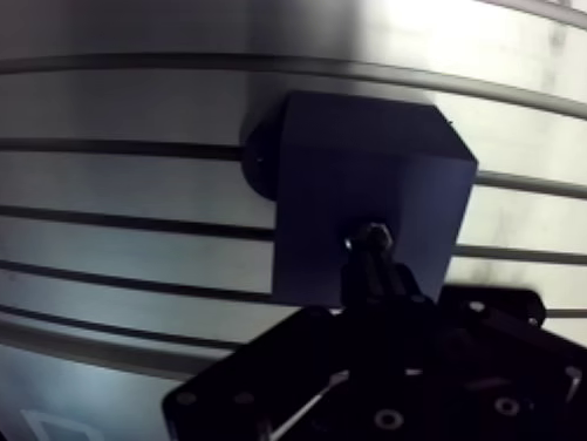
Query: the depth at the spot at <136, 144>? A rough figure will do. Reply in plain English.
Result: From where the picture was taken, the spot at <136, 144> is about 24 cm away.
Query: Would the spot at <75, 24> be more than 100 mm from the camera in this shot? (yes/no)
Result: Yes.
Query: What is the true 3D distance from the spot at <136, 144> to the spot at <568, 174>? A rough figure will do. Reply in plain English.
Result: Straight-line distance, the spot at <136, 144> to the spot at <568, 174>: 25 cm.
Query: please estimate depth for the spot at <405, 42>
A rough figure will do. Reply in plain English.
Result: In camera coordinates, the spot at <405, 42> has a depth of 20 cm.
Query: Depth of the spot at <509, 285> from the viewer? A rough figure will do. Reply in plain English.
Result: The camera sees the spot at <509, 285> at a depth of 27 cm.
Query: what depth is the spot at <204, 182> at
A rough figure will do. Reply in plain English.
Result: Relative to the camera, the spot at <204, 182> sits at a depth of 25 cm.
